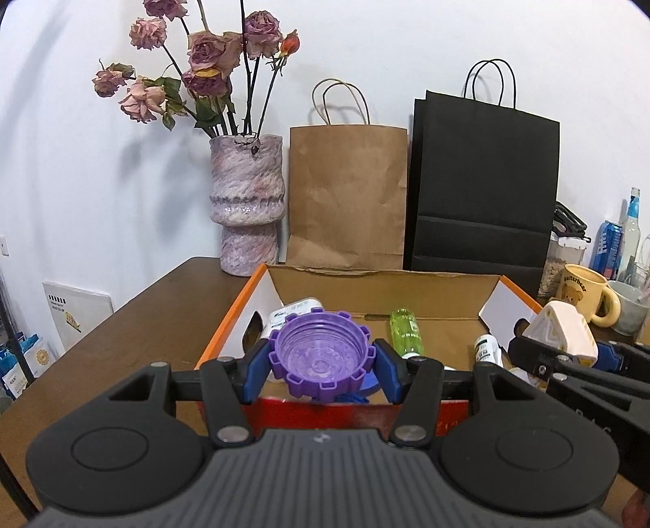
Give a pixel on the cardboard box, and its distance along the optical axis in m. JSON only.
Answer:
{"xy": [406, 280], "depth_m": 0.383}

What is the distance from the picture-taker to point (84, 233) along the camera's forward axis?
680 millimetres

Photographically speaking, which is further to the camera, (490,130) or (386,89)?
(386,89)

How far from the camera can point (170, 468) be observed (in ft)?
0.14

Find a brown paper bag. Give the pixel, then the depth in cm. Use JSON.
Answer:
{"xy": [347, 199], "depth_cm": 49.9}

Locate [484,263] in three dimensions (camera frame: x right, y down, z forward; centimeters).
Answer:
(26.9, -1.3, 45.6)

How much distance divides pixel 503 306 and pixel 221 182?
0.46 meters

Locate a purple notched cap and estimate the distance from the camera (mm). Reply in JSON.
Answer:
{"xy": [320, 353], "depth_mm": 149}

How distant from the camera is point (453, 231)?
0.45 m

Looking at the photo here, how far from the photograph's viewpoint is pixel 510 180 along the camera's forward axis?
40.6 centimetres

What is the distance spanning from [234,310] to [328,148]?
34.6 centimetres

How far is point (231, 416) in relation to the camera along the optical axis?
0.07 metres

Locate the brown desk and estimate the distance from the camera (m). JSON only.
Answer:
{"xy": [154, 308], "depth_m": 0.399}

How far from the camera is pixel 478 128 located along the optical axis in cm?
39.2

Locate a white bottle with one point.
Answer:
(293, 310)

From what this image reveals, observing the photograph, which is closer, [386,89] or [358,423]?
[358,423]

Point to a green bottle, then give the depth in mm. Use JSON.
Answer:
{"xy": [404, 331], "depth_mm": 317}

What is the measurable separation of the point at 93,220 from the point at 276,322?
721 mm

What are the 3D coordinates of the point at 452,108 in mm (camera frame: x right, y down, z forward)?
(201, -253, 390)

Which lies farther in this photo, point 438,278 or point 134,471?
point 438,278

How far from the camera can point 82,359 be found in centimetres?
26.6

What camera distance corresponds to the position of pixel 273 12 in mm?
438

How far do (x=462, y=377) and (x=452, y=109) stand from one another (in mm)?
438
